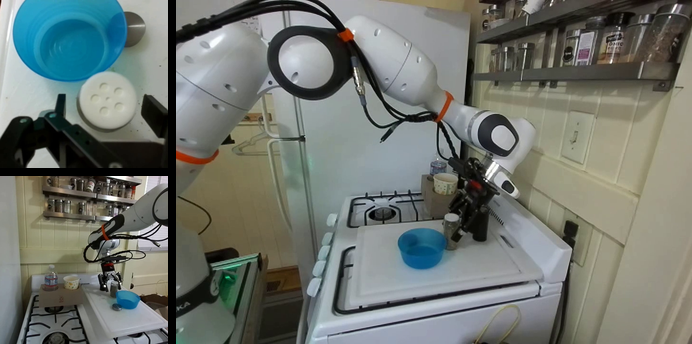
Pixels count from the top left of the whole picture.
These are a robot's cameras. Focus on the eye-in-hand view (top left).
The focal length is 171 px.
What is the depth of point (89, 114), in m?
0.11
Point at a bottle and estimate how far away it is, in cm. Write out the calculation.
Location: (108, 100)
Opposite edges: (95, 74), (121, 126)
Span in pixels = sqrt((121 - 95)**2 + (126 - 74)**2) = 58 px
Real span ~ 3.9 cm
Distance from the camera = focal length * real span / span in pixels = 171 * 3.9 / 58 = 11.5 cm
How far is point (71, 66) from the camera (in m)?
0.21
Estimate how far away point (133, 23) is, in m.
0.21
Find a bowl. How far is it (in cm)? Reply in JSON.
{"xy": [26, 44], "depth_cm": 19.9}
